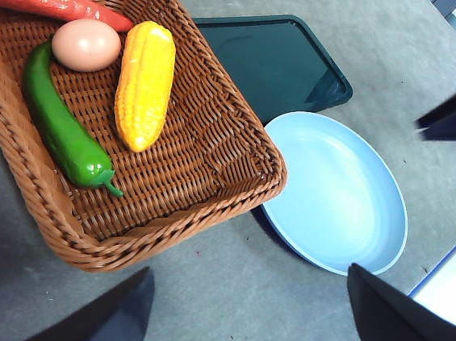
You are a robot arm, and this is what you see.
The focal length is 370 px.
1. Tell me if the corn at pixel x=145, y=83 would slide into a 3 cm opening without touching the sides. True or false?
False.
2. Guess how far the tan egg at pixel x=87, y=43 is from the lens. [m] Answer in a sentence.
The estimated depth of the tan egg at pixel x=87, y=43 from the camera is 0.316 m.
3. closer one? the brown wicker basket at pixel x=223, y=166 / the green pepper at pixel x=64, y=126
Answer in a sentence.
Between the brown wicker basket at pixel x=223, y=166 and the green pepper at pixel x=64, y=126, the one closer to the camera is the green pepper.
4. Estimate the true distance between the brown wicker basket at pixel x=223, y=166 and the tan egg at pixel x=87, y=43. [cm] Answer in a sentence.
Between the brown wicker basket at pixel x=223, y=166 and the tan egg at pixel x=87, y=43, the distance is 15.7 cm.
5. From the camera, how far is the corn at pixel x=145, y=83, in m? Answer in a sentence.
Along the camera's viewing axis, the corn at pixel x=145, y=83 is 0.309 m out.
